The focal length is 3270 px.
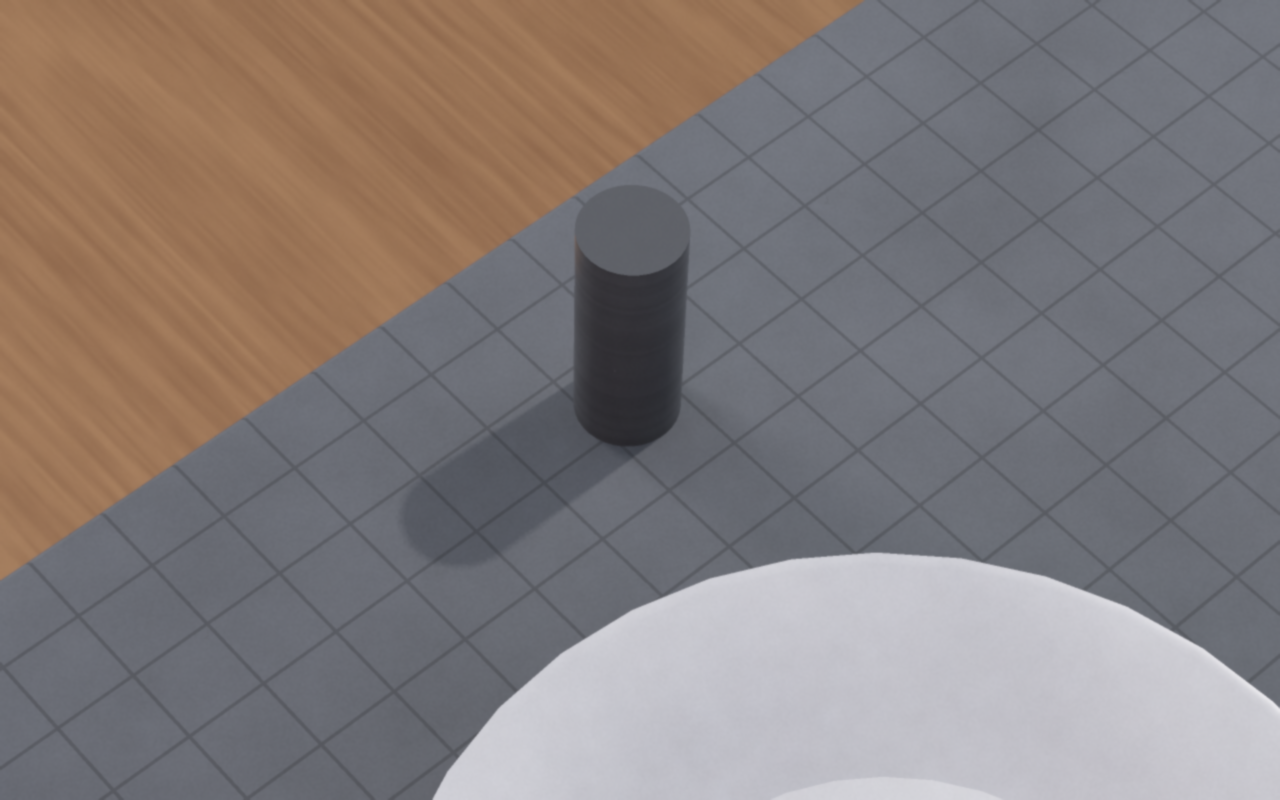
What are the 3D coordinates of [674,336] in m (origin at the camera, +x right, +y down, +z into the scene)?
(0.007, -0.014, 0.706)

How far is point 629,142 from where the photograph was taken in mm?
1585

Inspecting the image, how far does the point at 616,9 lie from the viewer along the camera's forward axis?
5.364 ft

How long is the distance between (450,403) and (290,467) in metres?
0.039

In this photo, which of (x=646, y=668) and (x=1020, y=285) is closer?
(x=646, y=668)

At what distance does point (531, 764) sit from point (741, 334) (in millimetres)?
132

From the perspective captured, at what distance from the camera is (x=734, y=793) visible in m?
0.675

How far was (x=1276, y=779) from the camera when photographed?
665 mm

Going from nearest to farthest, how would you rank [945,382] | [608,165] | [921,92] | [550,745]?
[550,745]
[945,382]
[921,92]
[608,165]

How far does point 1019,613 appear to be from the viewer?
68.7 cm

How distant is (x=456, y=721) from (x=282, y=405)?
0.300 ft

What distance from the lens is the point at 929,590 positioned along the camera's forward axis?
0.689m

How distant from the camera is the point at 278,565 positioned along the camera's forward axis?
0.711 m

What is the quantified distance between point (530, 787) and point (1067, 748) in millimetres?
112

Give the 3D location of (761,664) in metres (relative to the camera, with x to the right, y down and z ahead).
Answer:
(0.025, 0.055, 0.683)

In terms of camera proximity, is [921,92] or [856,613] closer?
[856,613]

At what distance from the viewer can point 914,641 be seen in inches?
27.02

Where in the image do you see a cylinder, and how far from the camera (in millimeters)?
[629,314], 692 millimeters
